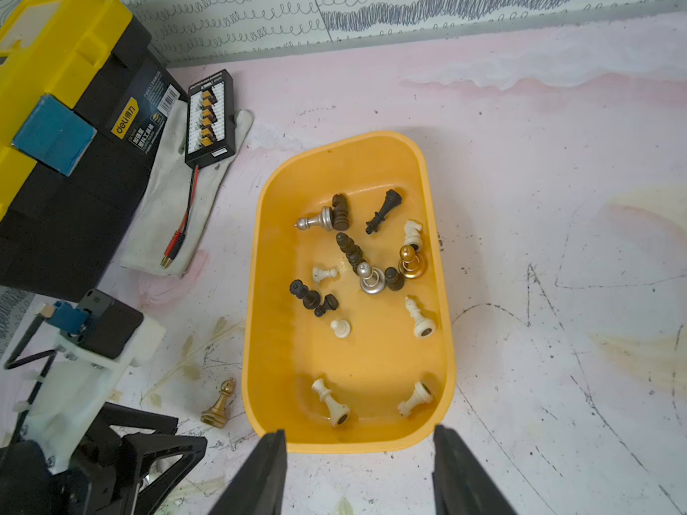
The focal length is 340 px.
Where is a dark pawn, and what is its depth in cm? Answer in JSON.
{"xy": [394, 199], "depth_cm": 33.4}
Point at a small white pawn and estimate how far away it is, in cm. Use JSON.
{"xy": [420, 396], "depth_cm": 26.1}
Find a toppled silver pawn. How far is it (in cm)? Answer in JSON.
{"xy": [320, 220], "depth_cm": 34.6}
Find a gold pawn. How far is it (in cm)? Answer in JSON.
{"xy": [214, 417], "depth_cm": 31.2}
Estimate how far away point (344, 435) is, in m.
0.253
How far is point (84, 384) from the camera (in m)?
0.207
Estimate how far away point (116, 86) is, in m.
0.427
